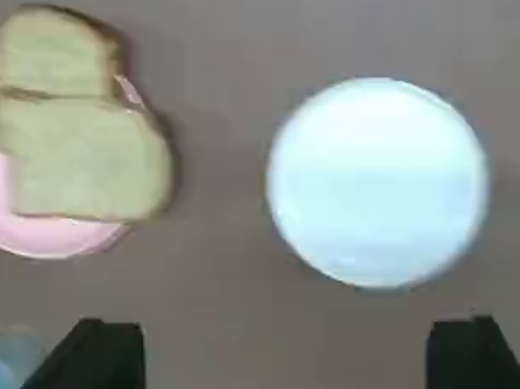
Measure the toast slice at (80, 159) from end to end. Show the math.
Real size ≈ 14.1 cm
Opposite edges: (12, 158), (172, 161)
Apparent size = √((172 − 12)² + (161 − 158)²) = 160 px
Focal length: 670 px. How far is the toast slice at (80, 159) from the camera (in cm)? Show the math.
Depth = focal length × real size ÷ apparent size = 670 × 14.1 ÷ 160 = 59.0 cm
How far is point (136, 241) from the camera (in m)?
0.62
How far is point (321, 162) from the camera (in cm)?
58.1
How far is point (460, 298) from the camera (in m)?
0.61
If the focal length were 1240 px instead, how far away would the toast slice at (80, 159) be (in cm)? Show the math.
Depth = focal length × real size ÷ apparent size = 1240 × 14.1 ÷ 160 = 109.3 cm
